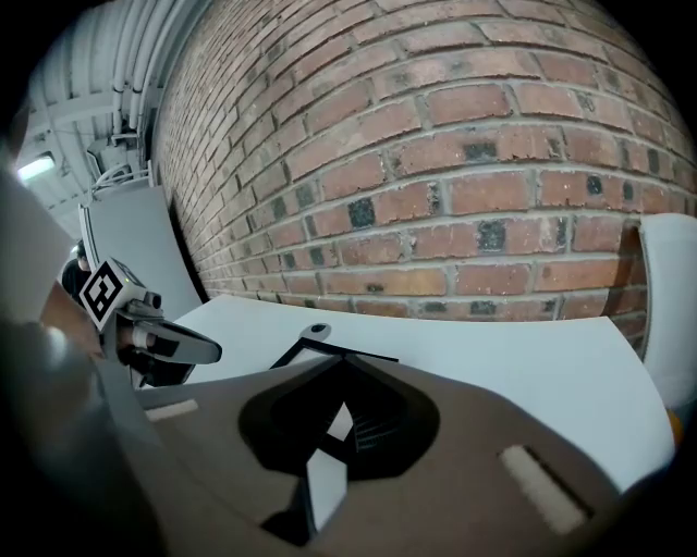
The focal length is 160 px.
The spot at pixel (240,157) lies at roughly 308 millimetres from the camera.
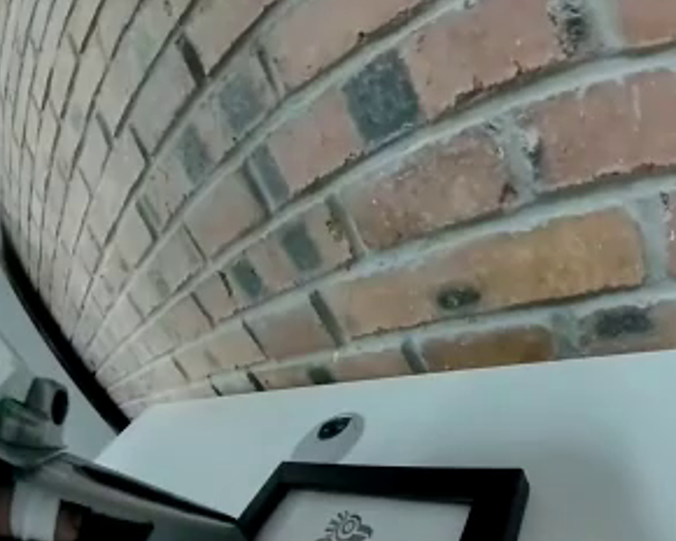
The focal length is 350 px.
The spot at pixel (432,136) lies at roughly 196 millimetres from the camera.
